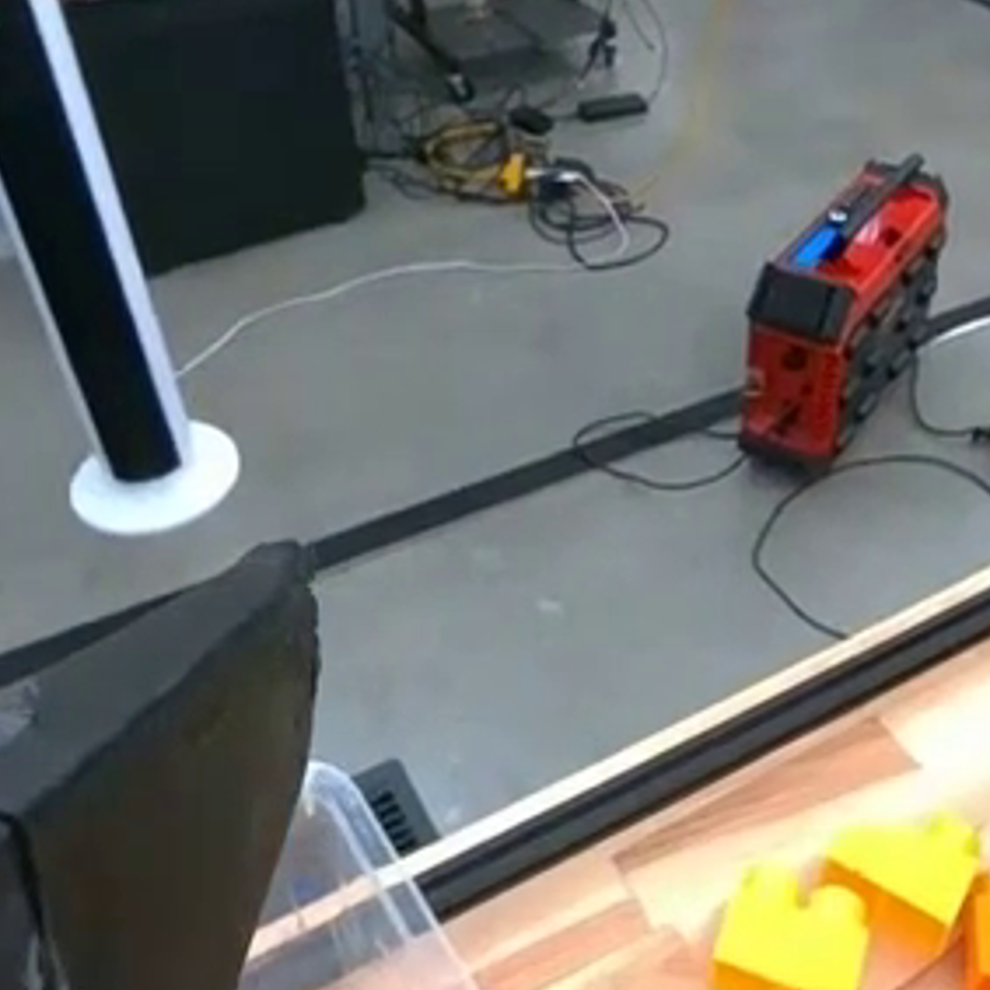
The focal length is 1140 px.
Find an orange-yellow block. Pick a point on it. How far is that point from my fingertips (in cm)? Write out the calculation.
Where the fingertips would meet: at (689, 594), depth ≈ 11.0 cm
Orange-yellow block: at (788, 946), depth ≈ 51.0 cm
Forward = object depth − fingertip depth = 51.0 − 11.0 = 40.0 cm
Right of the fingertips ≈ 8.3 cm
Down from the fingertips ≈ 23.0 cm
Total distance = √(forward² + right² + down²) = √(40.0² + 8.3² + 23.0²) = 46.9 cm
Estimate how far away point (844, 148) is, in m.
3.033
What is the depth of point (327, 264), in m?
2.663
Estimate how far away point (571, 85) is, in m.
3.383
